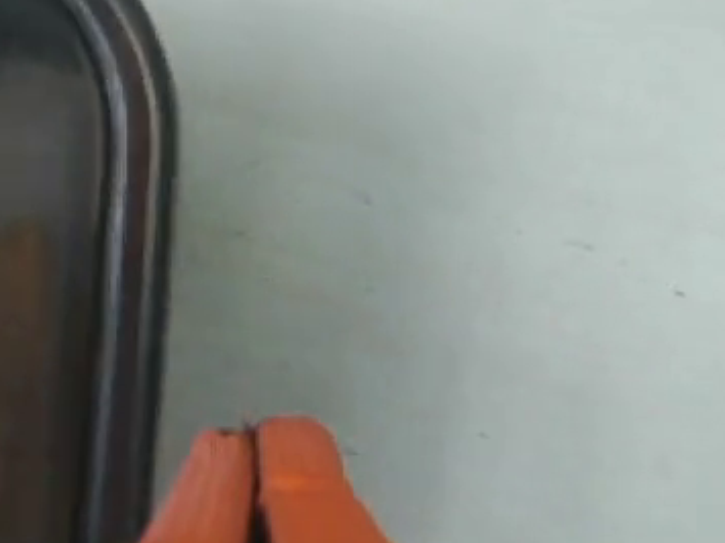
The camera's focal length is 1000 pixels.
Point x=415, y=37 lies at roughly 0.21 metres from the camera.
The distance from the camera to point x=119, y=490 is 0.14 metres.
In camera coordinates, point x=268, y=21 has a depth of 0.21 metres.
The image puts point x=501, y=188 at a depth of 0.21 metres.
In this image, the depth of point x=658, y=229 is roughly 0.22 metres.
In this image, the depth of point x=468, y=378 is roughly 0.22 metres.
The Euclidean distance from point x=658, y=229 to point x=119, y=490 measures 0.13 metres.
